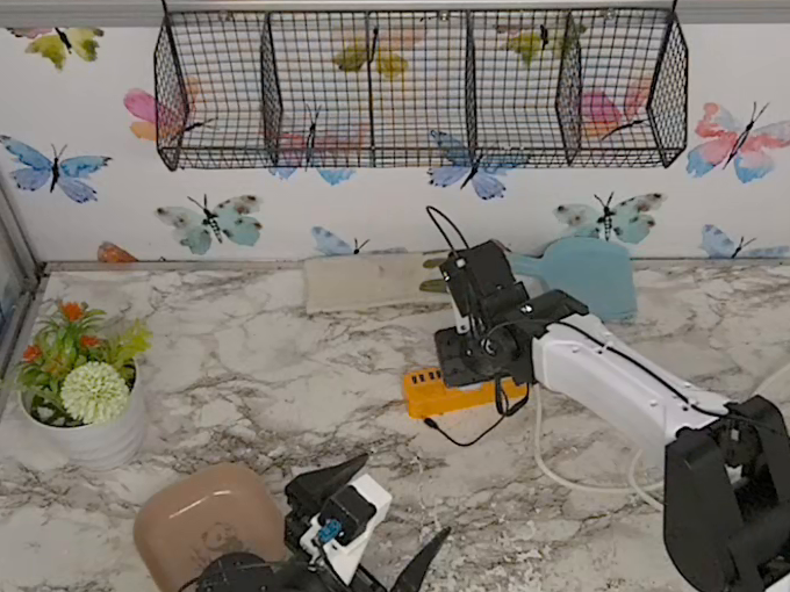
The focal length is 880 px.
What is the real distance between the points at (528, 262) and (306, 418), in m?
0.379
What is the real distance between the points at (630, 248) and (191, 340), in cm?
62.9
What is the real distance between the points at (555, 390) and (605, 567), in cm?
27.7
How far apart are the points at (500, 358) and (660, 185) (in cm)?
52.9
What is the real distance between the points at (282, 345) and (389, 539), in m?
0.313
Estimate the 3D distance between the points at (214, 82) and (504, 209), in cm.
41.7
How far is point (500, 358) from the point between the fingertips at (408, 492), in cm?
14.3
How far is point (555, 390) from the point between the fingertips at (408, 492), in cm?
15.8
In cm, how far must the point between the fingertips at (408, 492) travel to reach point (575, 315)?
21.5
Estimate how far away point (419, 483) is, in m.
1.013
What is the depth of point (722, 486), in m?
0.615
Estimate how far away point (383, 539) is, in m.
0.968
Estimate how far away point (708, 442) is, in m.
0.619
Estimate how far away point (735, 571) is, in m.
0.621
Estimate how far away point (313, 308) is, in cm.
117.4
